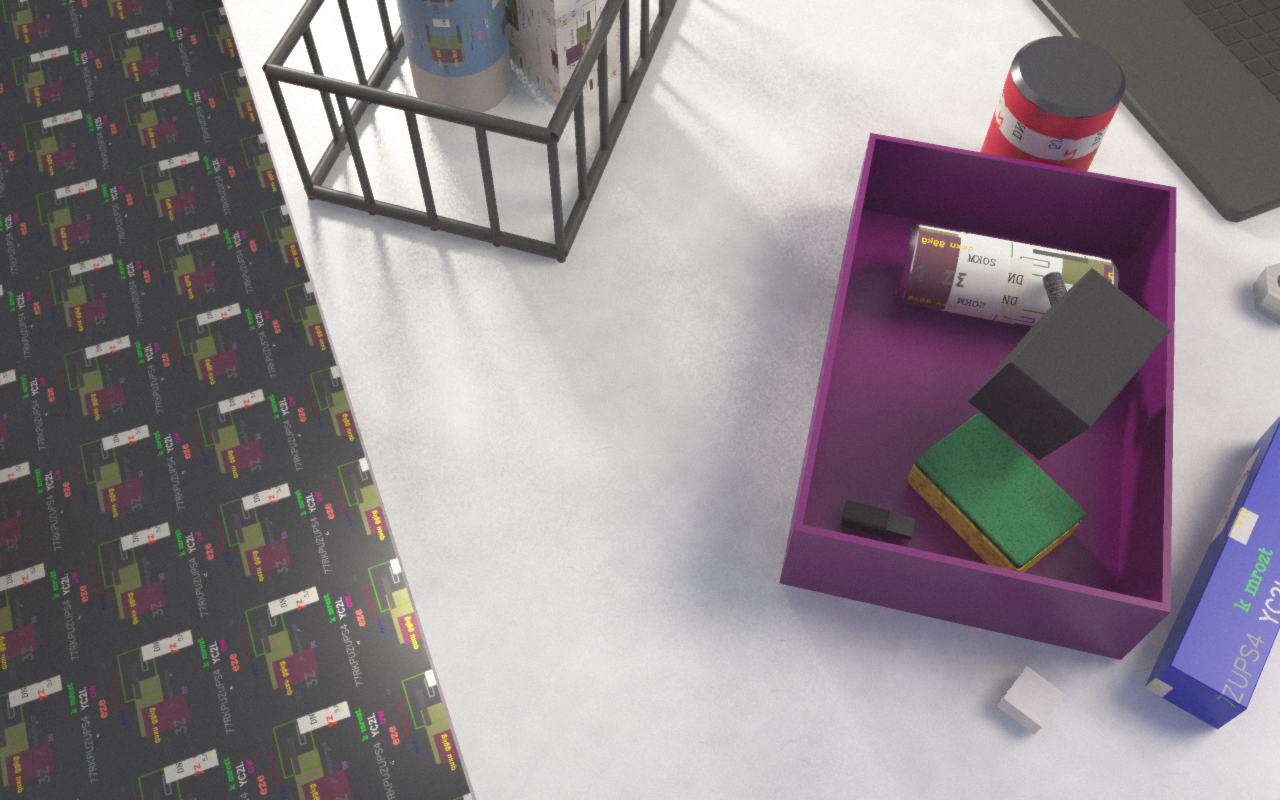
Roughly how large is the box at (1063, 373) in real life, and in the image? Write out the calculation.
Physical size: about 10.3 cm
Endpoints: (1010, 435), (1130, 298)
Apparent size = sqrt((1130 - 1010)^2 + (435 - 298)^2) = 182 px
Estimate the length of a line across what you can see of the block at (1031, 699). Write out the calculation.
Physical size: about 2.8 cm
Endpoints: (1016, 720), (1046, 680)
Apparent size = sqrt((1046 - 1016)^2 + (720 - 680)^2) = 50 px
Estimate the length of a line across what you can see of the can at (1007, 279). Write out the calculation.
Physical size: about 5.2 cm
Endpoints: (1000, 321), (1015, 242)
Apparent size = sqrt((1015 - 1000)^2 + (321 - 242)^2) = 80 px
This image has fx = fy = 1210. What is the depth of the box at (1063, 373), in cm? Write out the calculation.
Depth = focal length * physical size / apparent size = 1210 * 10.3 / 182 = 68.5 cm
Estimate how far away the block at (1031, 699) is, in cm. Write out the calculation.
Depth = focal length * physical size / apparent size = 1210 * 2.8 / 50 = 67.8 cm
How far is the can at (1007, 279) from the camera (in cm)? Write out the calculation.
Depth = focal length * physical size / apparent size = 1210 * 5.2 / 80 = 78.7 cm
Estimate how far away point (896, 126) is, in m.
0.91
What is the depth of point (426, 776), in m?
1.49
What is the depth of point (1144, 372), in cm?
75.5
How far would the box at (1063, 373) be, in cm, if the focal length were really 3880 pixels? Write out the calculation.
Depth = focal length * physical size / apparent size = 3880 * 10.3 / 182 = 219.6 cm
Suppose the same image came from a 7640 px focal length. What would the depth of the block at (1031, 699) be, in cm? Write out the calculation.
Depth = focal length * physical size / apparent size = 7640 * 2.8 / 50 = 427.8 cm
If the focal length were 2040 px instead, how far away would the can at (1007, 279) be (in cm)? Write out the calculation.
Depth = focal length * physical size / apparent size = 2040 * 5.2 / 80 = 132.6 cm
